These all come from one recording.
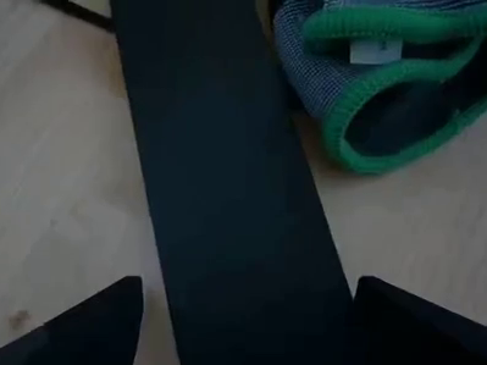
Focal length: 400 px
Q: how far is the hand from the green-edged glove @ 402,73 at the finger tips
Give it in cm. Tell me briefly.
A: Around 7.3cm, I'd say.
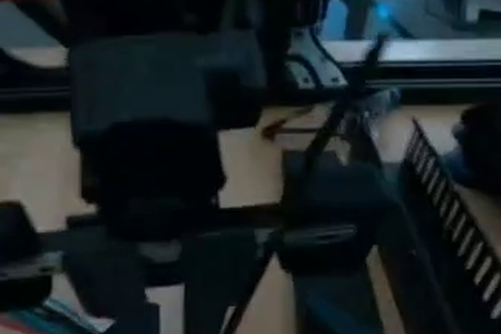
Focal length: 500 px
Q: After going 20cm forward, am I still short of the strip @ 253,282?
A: nope
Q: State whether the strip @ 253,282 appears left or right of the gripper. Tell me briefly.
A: Right, that's it.
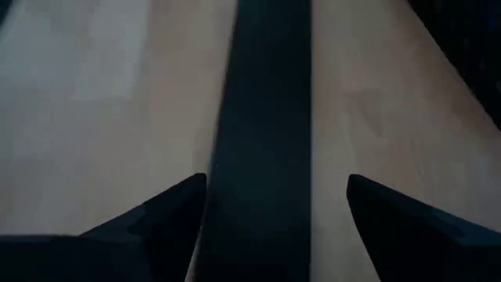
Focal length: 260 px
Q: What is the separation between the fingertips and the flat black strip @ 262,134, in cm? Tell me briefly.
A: roughly 4.1cm
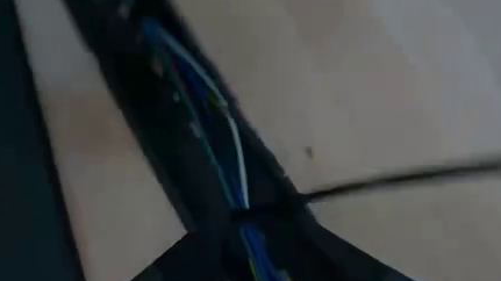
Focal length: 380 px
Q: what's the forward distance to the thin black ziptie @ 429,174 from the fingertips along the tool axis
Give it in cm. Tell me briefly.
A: 10.3cm in the pointing direction.
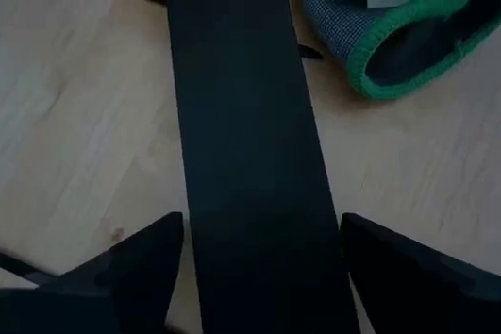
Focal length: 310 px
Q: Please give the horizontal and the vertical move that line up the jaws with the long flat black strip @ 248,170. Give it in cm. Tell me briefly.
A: Just 0.5cm left and 1.8cm up.
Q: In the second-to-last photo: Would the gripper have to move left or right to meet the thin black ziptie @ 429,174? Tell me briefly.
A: Going by the photo, right.
